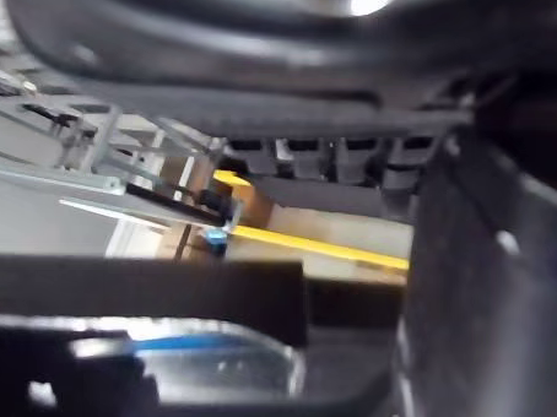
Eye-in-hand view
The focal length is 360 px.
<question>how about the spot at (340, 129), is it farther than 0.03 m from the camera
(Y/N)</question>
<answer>Y</answer>
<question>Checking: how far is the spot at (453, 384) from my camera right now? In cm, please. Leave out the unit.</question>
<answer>5.3</answer>
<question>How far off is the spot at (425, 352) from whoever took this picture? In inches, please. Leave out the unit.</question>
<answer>2.4</answer>
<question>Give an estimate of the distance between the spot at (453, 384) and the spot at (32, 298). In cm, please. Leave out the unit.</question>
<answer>11.2</answer>
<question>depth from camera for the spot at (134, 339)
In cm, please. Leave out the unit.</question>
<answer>11.0</answer>
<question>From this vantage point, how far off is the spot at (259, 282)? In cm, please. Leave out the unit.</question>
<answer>10.3</answer>
